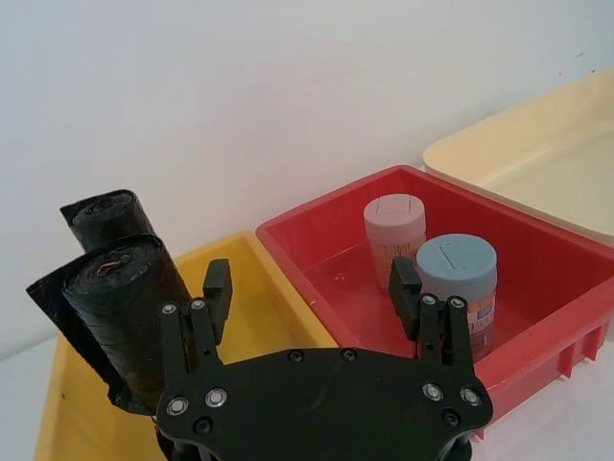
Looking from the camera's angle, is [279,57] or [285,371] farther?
[279,57]

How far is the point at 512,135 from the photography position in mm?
507

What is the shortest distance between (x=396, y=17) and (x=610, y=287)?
14.84 inches

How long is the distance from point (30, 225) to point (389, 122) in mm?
453

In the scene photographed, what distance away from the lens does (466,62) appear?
0.529 m

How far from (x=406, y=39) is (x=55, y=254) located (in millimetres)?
494

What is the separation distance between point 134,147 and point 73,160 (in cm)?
6.2

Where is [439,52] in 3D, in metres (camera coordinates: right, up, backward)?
(0.179, 0.241, -0.502)

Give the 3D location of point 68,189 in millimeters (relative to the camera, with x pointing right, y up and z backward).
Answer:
(-254, 46, -401)

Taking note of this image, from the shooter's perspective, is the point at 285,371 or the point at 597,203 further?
the point at 597,203

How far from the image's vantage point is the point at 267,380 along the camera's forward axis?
4.42 inches

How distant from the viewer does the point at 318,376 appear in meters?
0.114

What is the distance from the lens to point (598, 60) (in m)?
0.669

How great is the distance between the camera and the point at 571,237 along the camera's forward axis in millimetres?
290

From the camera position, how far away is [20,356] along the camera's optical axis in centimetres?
44.2

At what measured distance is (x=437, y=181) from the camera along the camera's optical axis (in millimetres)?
401

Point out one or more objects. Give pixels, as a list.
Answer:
- garbage bag [126,317]

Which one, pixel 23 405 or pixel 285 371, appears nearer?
pixel 285 371
